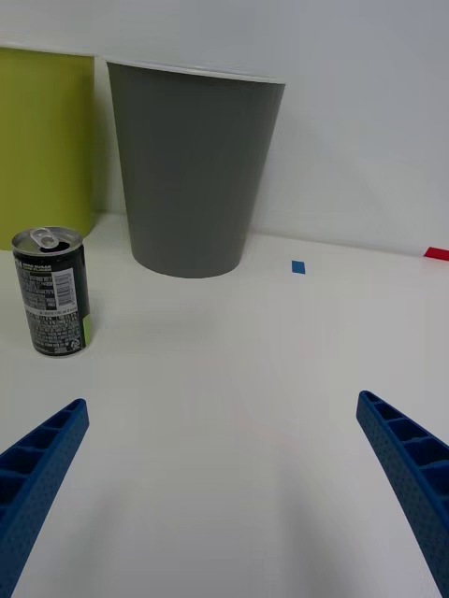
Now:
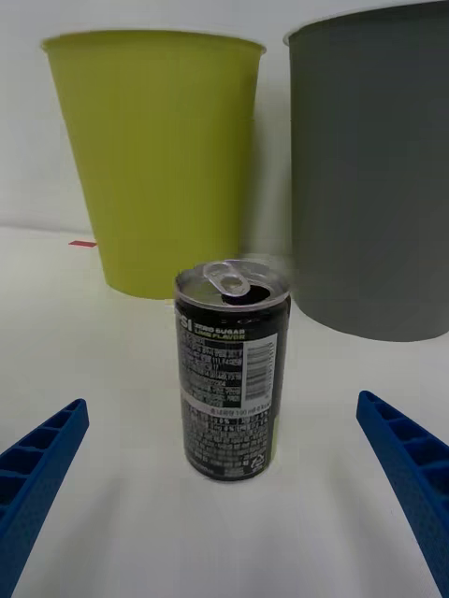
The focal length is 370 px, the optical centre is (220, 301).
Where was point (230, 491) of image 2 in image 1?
[59, 361]
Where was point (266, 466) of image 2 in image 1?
[82, 347]
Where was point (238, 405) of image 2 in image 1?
[55, 308]
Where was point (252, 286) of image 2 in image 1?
[60, 242]
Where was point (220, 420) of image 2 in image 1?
[46, 317]
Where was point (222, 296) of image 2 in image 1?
[40, 248]
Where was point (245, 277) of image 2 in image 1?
[56, 236]
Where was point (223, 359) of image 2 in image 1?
[41, 282]
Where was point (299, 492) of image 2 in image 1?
[101, 359]
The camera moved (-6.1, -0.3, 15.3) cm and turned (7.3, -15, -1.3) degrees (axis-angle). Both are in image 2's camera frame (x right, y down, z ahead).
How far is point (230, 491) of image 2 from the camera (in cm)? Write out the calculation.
Same point in image 1: (59, 361)
Lens distortion: small
Corrected for the turn = (59, 361) rotated by (-7.3, 15, 1.3) degrees = (160, 402)
Shift in y = 402 − 491 = -89 px
Pixels from centre = 402 − 301 = 101 px
Depth = (focal length × move down − pixels from centre × move ahead) ÷ shift = (370 × (-0.3) − 101 × 15.3) ÷ (-89) = (-111 − 1545.3) ÷ (-89) = -1656.3 ÷ (-89) = 18.6 cm
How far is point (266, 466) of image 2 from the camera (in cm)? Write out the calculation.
Same point in image 1: (82, 347)
Lens distortion: small
Corrected for the turn = (82, 347) rotated by (-7.3, 15, 1.3) degrees = (181, 390)
Shift in x = 181 − 266 = -85 px
Pixels from centre = 181 − 220 = -39 px
Depth = (focal length × move right − pixels from centre × move ahead) ÷ shift = (370 × (-6.1) − (-39) × 15.3) ÷ (-85) = (-2257 − (-596.7)) ÷ (-85) = -1660.3 ÷ (-85) = 19.5 cm
